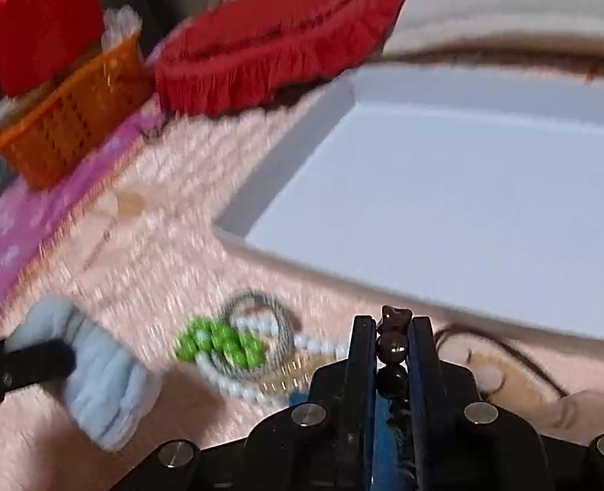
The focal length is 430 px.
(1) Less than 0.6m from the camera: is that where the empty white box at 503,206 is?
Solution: yes
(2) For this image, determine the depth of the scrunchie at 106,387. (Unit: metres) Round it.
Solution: 0.17
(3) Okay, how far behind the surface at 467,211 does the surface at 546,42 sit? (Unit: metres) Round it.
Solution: 0.05
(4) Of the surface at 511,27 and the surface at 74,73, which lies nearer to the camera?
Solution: surface at 511,27
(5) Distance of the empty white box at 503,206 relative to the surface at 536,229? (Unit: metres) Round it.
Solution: 0.03
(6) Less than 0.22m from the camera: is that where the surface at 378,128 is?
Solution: no
